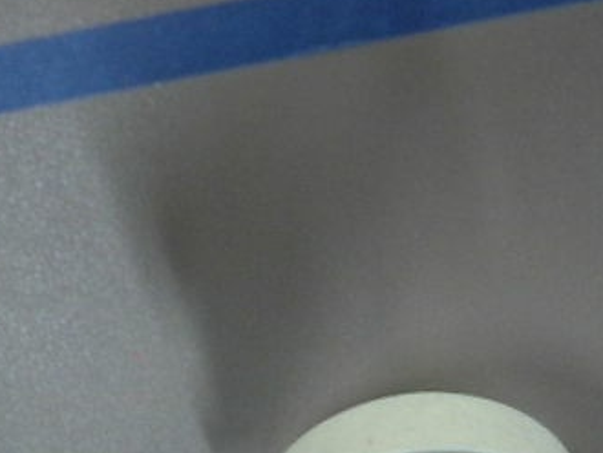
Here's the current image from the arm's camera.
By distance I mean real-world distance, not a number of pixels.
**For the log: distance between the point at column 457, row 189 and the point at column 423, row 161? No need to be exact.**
8 mm

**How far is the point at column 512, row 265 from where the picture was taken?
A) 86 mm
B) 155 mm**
B

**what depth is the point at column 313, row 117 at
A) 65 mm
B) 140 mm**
B

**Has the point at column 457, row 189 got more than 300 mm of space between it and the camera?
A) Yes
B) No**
B

